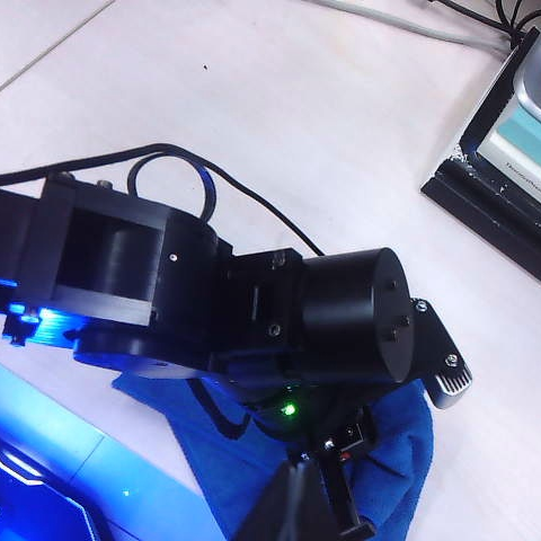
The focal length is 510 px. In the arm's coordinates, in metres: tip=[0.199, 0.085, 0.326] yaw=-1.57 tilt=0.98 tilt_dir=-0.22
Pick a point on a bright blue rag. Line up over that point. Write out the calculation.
Bright blue rag: pixel (232, 470)
Going straight down, the gripper lands at: (202, 476)
Offset right in the image ≈ 0.020 m
Offset up in the image ≈ 0.004 m
Image right, in the arm's axes = (cos(yaw), sin(yaw)) = (cos(-1.57), sin(-1.57)) = (0.001, -1.000)
Image up, in the arm's axes = (-sin(yaw), cos(yaw)) = (1.000, 0.001)
Move = offset right × image right + offset up × image up = 0.020 × (0.001, -1.000) + 0.004 × (1.000, 0.001) = (0.004, -0.020) m
New position = tip + move = (0.199, 0.085) + (0.004, -0.020) = (0.203, 0.065) m
Length of the move = √(0.004² + (-0.020)²) = 0.02040 m
Lined up before the move (within 0.02 m)? 0.02040 ≥ 0.02, so no
